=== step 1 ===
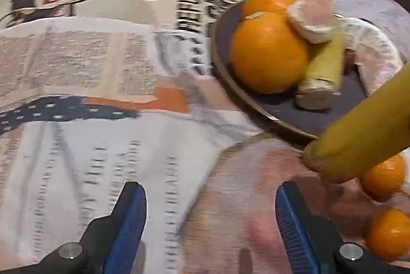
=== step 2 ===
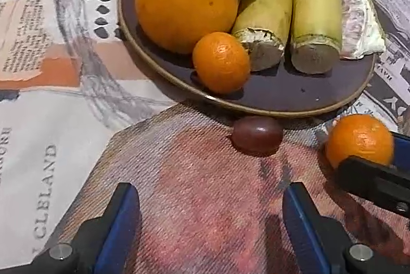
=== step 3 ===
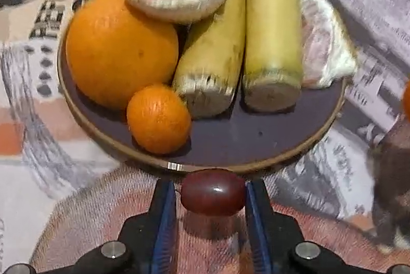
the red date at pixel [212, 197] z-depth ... 11.7 cm
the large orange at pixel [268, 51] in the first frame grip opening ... 5.7 cm
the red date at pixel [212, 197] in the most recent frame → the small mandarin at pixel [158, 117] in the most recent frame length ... 4.7 cm
